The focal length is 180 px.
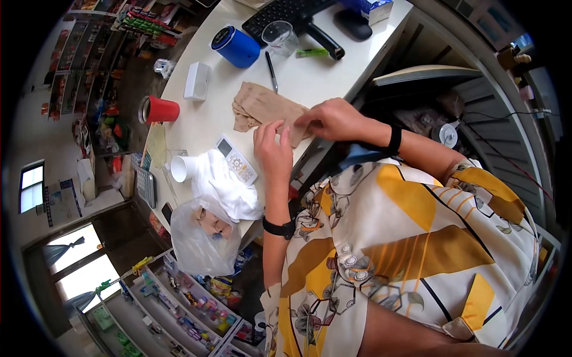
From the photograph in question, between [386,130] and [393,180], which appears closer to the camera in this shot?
[393,180]

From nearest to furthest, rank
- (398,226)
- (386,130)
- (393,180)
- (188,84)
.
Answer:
1. (398,226)
2. (393,180)
3. (386,130)
4. (188,84)

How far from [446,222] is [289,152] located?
0.30 m

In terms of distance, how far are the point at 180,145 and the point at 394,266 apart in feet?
2.17

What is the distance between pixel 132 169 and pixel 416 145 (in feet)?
11.09

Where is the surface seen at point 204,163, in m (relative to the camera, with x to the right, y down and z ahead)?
(-0.241, -0.058, 0.493)

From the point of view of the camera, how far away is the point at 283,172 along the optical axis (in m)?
0.35

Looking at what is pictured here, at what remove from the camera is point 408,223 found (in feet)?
0.59

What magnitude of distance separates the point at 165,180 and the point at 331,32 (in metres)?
0.75

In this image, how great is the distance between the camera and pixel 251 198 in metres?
0.46

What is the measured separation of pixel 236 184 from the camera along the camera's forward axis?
1.453 ft

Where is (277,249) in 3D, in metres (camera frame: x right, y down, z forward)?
(-0.022, 0.139, 0.370)

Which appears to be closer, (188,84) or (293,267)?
(293,267)

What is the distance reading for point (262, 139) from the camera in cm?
34.7

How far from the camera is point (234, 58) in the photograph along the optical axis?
370 millimetres

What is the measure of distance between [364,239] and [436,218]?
0.307 feet

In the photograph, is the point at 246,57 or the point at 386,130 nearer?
the point at 386,130

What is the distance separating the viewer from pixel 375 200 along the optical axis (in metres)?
0.23

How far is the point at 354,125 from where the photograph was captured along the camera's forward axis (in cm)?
31.2

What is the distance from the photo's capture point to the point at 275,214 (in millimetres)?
370

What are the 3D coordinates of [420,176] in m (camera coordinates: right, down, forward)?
(0.191, -0.010, 0.217)

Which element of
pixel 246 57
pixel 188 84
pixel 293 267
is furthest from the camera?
pixel 188 84

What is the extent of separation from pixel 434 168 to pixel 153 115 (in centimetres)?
75.6
